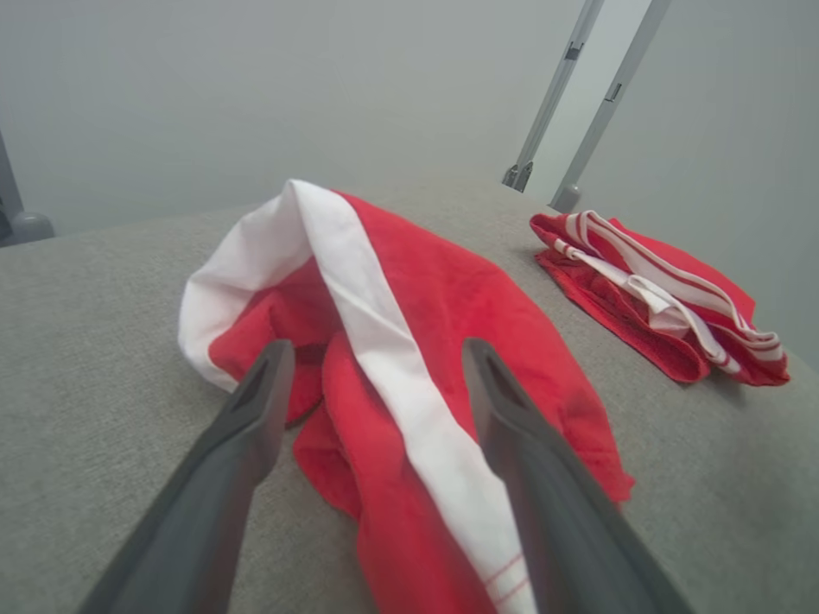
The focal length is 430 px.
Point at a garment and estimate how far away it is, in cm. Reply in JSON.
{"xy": [658, 297], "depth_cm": 29.7}
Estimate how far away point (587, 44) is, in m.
0.923
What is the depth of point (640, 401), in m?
0.269
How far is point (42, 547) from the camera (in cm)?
13.4
